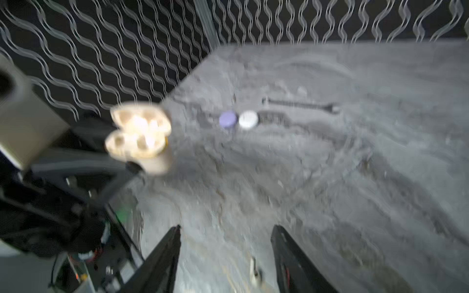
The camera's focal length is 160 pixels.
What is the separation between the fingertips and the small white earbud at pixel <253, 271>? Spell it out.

twenty centimetres

